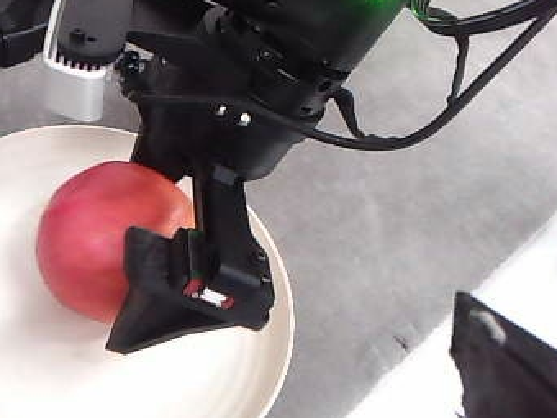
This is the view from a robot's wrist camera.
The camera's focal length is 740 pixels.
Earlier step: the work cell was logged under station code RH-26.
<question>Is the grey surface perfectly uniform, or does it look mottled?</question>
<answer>Mottled, with faint smudges</answer>
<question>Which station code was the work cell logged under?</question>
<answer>RH-26</answer>
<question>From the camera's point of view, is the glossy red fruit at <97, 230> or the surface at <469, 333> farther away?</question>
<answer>the glossy red fruit at <97, 230></answer>
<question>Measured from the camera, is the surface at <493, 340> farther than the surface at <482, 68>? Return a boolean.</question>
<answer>false</answer>
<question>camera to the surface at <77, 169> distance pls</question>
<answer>around 16.8 inches</answer>
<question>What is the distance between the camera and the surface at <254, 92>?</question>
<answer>around 11.3 inches</answer>
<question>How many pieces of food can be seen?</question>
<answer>There is one piece of food.</answer>
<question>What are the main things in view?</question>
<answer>A round red fruit, a cream-coloured dish, black robot gripper parts with cables, and a grey surface are in view.</answer>
